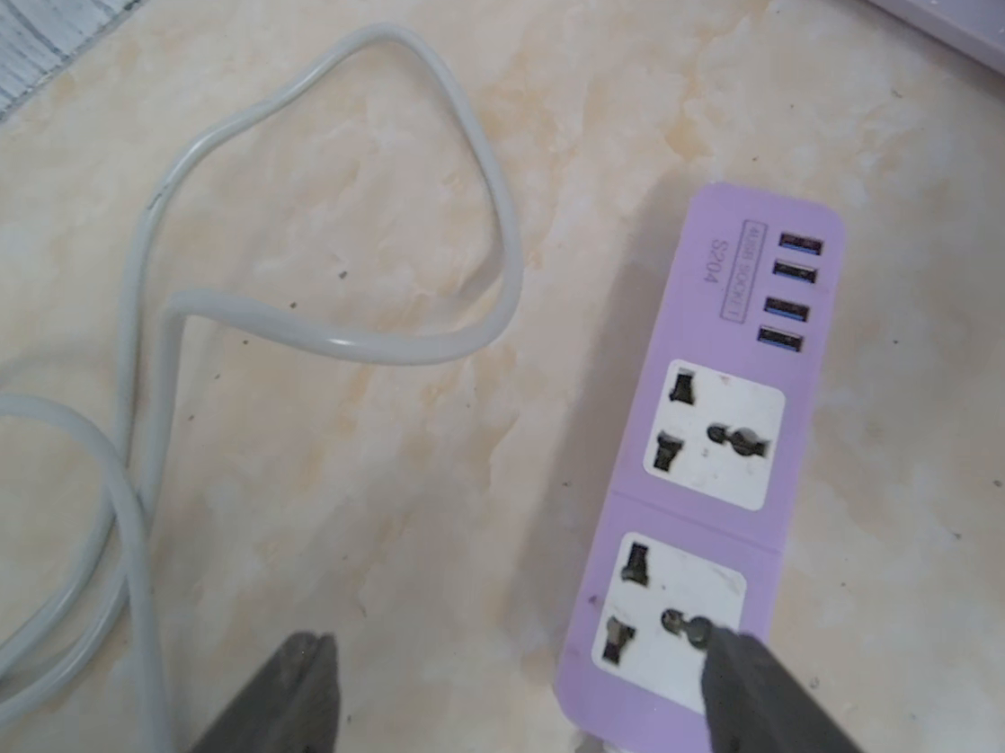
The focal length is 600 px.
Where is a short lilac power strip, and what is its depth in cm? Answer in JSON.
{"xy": [682, 570], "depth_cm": 14.9}
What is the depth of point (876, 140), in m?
0.22
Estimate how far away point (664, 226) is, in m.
0.22
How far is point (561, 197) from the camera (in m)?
0.23
